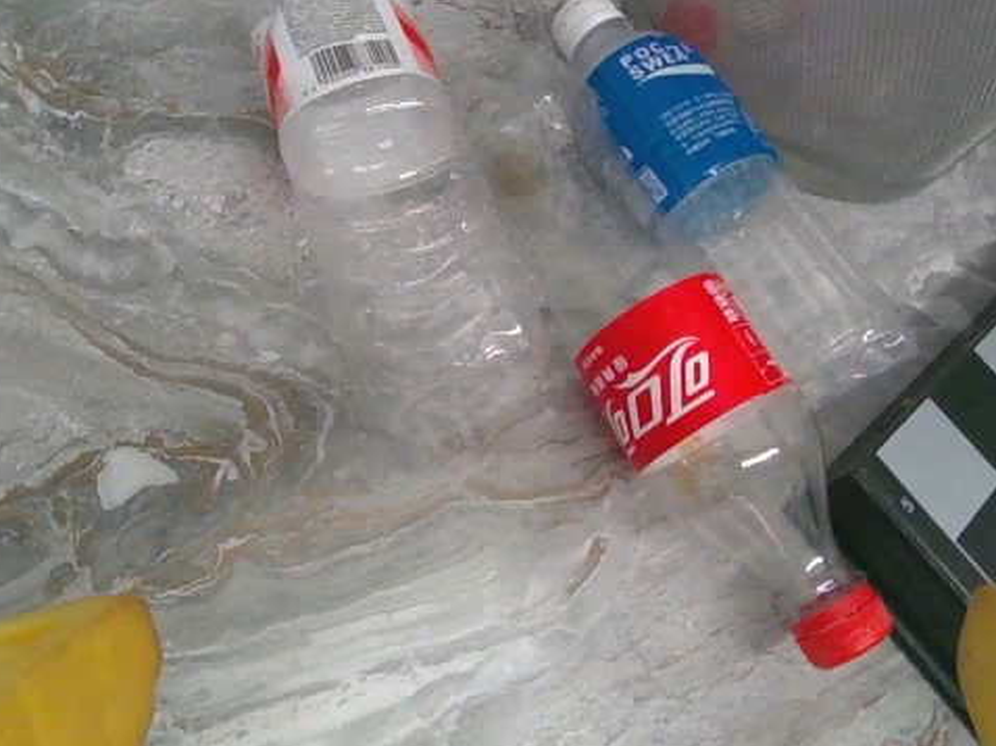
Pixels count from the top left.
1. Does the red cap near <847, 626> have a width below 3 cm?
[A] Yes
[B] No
[A] Yes
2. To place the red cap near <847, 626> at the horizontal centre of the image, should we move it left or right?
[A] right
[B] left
[B] left
